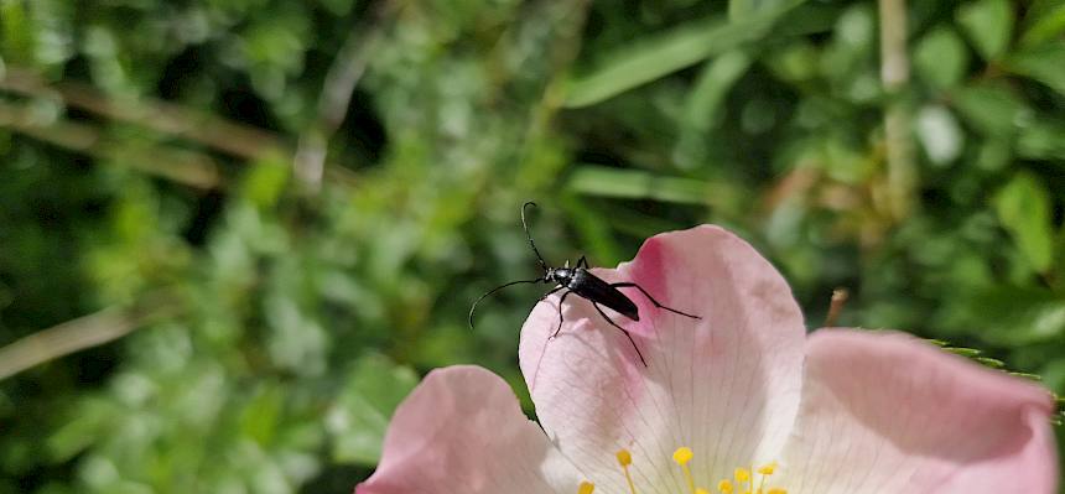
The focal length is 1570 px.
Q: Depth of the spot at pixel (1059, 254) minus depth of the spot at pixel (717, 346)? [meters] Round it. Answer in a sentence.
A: Along the depth axis, the spot at pixel (1059, 254) lies beyond the spot at pixel (717, 346) by 0.02 metres.
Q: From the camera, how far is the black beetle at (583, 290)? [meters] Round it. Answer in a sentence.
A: The black beetle at (583, 290) has a depth from the camera of 0.11 metres.
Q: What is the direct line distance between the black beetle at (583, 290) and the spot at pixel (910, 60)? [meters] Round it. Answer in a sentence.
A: In the real scene, the black beetle at (583, 290) and the spot at pixel (910, 60) are separated by 0.05 metres, point to point.
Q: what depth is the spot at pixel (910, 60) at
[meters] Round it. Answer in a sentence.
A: The spot at pixel (910, 60) appears at a camera distance of 0.15 metres.
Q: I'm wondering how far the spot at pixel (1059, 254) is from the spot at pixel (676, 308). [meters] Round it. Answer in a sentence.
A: Measured point to point, the spot at pixel (676, 308) and the spot at pixel (1059, 254) are 0.04 metres apart.
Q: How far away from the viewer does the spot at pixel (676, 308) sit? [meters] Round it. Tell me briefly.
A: The depth of the spot at pixel (676, 308) is 0.11 metres.
